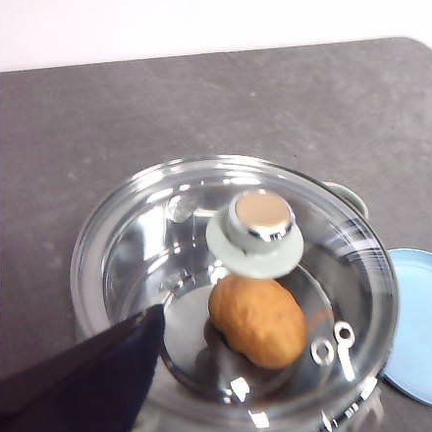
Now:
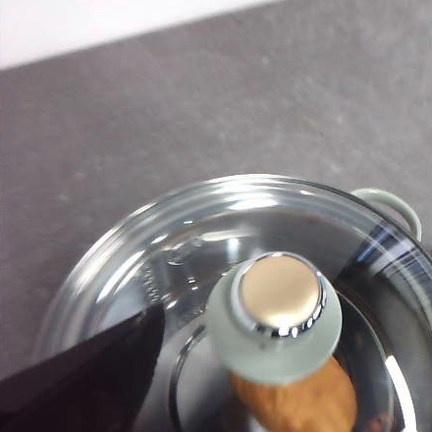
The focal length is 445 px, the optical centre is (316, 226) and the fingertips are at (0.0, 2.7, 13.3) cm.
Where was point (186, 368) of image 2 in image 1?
[173, 306]
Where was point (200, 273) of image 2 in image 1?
[185, 238]
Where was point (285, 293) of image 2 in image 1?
[265, 216]
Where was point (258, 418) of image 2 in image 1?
[228, 341]
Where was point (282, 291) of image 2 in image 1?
[264, 215]
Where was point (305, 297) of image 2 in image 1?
[279, 220]
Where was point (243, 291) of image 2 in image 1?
[238, 210]
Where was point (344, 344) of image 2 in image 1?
[299, 297]
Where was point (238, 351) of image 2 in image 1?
[229, 255]
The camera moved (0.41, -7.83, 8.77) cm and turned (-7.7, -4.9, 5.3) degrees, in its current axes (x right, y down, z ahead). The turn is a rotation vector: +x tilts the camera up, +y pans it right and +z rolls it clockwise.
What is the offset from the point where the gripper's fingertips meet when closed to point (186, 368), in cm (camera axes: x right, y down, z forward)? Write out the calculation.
Match in image 1: (173, 306)
Lens distortion: small
Without the rotation = (173, 306) rotated by (7.7, 4.9, -5.3) degrees = (221, 255)
Parallax in y = 255 - 368 = -113 px
Pixels from centre = 255 - 226 = 29 px
Depth = (focal length * move down - pixels from centre * move ahead) / parallax = (445 * (-7.83) - 29 * 8.77) / (-113) = (-3484.35 - 254.33) / (-113) = -3738.68 / (-113) = 33.1 cm
Right of the camera = (x - centre x) * depth / focal length = (186 - 316) * 33.1 / 445 = -9.7 cm
Down from the camera = (y - centre y) * depth / focal length = (368 - 226) * 33.1 / 445 = 10.6 cm
From the fingertips = (right, down, depth) - fingertips = (-9.7, 10.6, 33.1) - (0.0, 2.7, 13.3) = (-9.7, 7.9, 19.8) cm
Between the fingers? no
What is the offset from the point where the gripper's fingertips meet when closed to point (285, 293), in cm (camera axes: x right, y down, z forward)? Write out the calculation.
Match in image 1: (265, 216)
Lens distortion: small
Without the rotation = (265, 216) rotated by (7.7, 4.9, -5.3) degrees = (299, 159)
Parallax in y = 159 - 293 = -134 px
Pixels from centre = 159 - 226 = -67 px
Depth = (focal length * move down - pixels from centre * move ahead) / parallax = (445 * (-7.83) - (-67) * 8.77) / (-134) = (-3484.35 - (-587.59)) / (-134) = -2896.76 / (-134) = 21.6 cm
Right of the camera = (x - centre x) * depth / focal length = (285 - 316) * 21.6 / 445 = -1.5 cm
Down from the camera = (y - centre y) * depth / focal length = (293 - 226) * 21.6 / 445 = 3.3 cm
From the fingertips = (right, down, depth) - fingertips = (-1.5, 3.3, 21.6) - (0.0, 2.7, 13.3) = (-1.5, 0.6, 8.3) cm
Between the fingers? no
